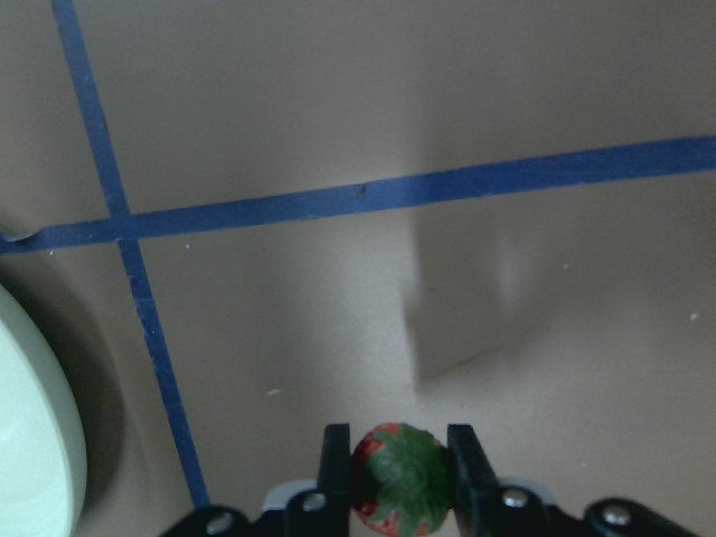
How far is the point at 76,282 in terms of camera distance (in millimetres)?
220

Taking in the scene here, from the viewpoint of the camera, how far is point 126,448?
0.240 m

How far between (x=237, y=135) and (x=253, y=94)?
1.5 centimetres

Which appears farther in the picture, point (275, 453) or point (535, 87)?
point (275, 453)

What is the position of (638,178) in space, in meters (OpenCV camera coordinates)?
(0.081, -0.027, 0.150)

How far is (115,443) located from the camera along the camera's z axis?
24.1 centimetres

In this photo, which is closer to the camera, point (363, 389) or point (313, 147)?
point (313, 147)

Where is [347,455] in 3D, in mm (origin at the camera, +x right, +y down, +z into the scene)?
(-3, 49, 137)

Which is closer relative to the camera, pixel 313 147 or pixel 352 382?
pixel 313 147

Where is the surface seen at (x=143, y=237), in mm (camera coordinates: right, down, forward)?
(-85, -13, 204)

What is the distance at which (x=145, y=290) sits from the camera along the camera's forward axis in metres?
0.211

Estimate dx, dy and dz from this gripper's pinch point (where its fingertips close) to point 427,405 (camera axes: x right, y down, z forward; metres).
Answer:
(0.013, -0.008, 0.030)

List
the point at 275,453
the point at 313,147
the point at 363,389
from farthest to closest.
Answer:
the point at 275,453 → the point at 363,389 → the point at 313,147

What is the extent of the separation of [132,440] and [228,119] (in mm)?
154

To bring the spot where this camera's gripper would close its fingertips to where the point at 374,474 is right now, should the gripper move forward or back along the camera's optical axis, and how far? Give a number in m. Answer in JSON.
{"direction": "back", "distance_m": 0.020}

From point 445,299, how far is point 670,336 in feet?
0.228

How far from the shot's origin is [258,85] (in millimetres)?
173

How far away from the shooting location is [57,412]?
20.9 centimetres

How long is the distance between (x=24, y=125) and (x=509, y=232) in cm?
19.0

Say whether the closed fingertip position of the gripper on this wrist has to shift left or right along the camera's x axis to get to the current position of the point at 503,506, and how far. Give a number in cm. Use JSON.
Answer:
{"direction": "right", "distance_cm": 1.9}

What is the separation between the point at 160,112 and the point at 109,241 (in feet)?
0.192

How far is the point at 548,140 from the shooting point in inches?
6.04

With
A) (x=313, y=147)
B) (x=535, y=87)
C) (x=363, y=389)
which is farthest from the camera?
(x=363, y=389)

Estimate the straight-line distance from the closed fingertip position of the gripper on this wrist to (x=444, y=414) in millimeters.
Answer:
35

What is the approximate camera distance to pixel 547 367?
0.570 feet

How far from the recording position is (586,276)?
162mm

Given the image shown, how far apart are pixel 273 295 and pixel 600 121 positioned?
12.3 cm
